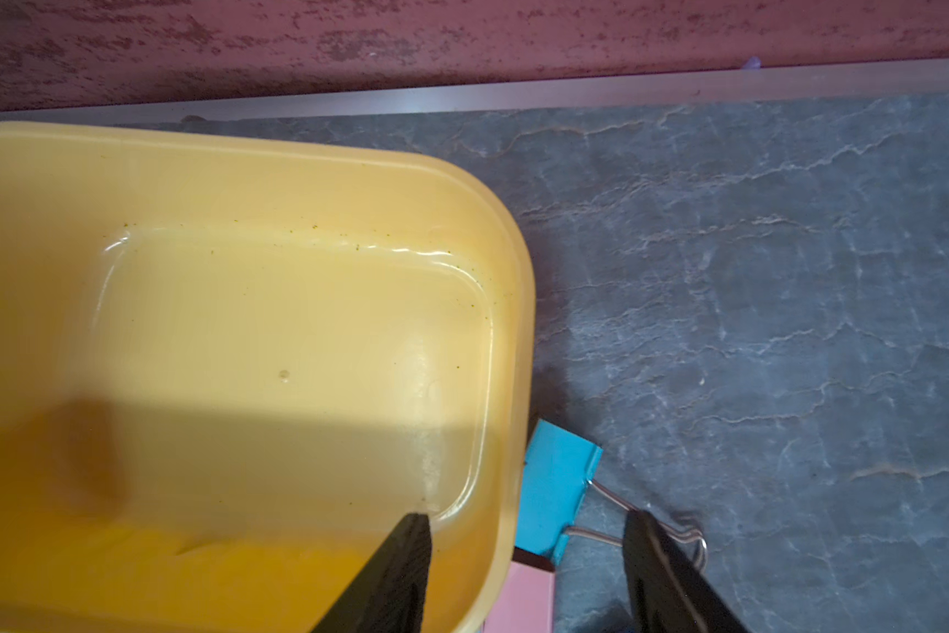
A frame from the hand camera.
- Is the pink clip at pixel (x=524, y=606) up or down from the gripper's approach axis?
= down
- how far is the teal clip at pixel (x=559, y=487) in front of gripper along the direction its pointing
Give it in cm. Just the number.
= 5.8
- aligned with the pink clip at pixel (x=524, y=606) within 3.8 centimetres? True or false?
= false
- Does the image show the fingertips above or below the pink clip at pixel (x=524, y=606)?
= above
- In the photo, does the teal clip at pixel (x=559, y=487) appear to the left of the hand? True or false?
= false
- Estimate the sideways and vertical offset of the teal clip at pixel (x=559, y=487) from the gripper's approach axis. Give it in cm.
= 1.6 right / 4.9 down
